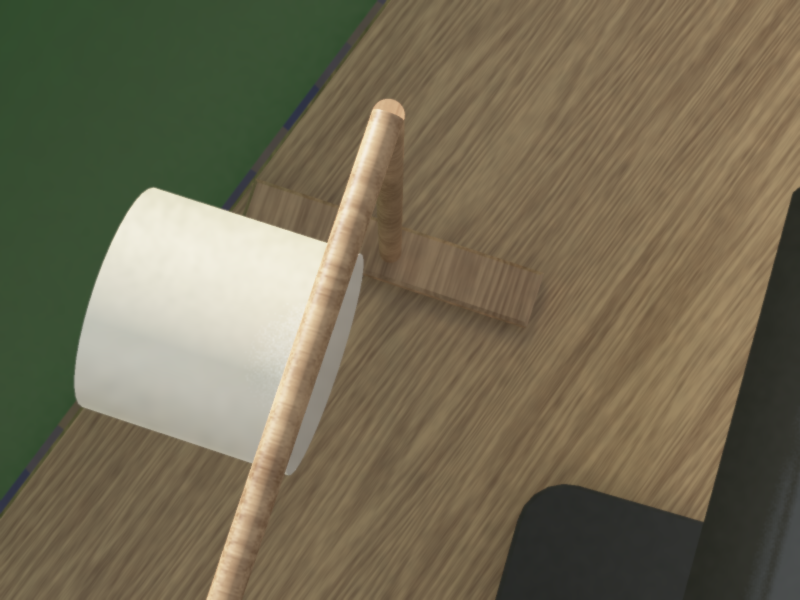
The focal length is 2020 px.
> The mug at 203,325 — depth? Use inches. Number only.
29.0
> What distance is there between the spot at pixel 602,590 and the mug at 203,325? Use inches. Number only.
14.9
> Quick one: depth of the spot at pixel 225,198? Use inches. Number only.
77.5
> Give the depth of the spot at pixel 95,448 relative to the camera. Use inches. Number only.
41.7
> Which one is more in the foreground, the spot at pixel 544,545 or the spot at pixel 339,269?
spot at pixel 339,269
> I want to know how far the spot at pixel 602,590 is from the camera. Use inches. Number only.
40.9
